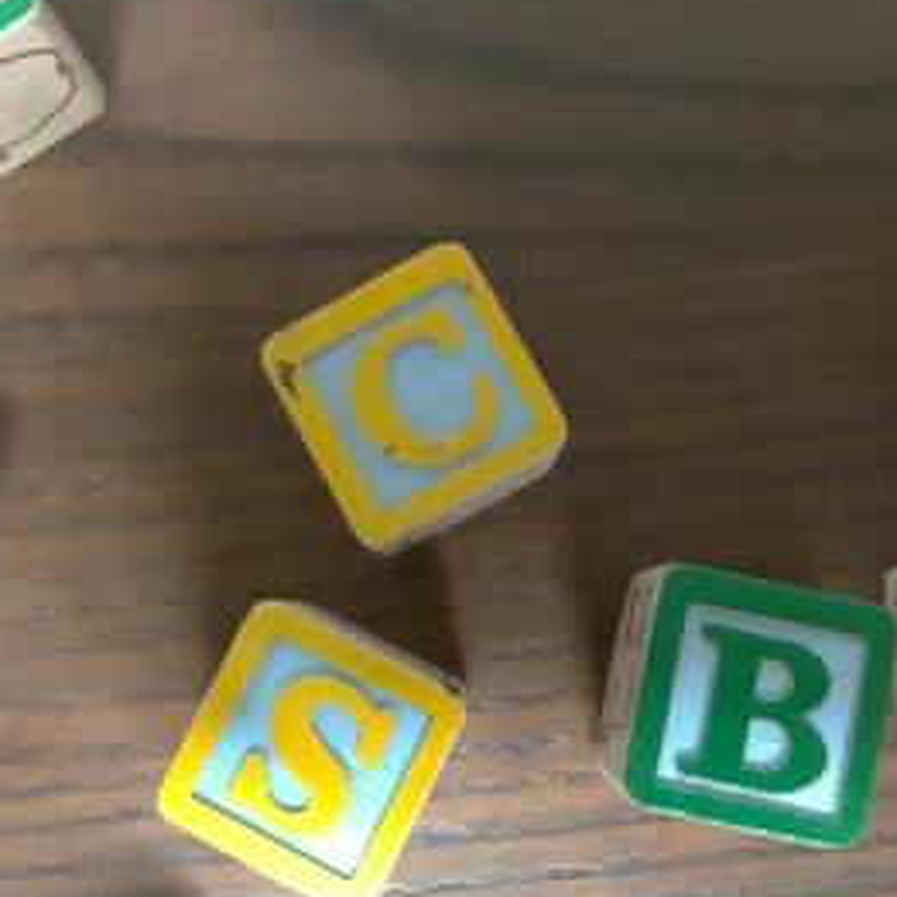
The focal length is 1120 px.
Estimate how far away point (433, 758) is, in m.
0.14
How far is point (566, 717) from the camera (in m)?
0.17
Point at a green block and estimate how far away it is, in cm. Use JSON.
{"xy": [751, 665], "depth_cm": 13.6}
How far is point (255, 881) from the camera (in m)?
0.16
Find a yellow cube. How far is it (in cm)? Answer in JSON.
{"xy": [402, 371], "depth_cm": 14.1}
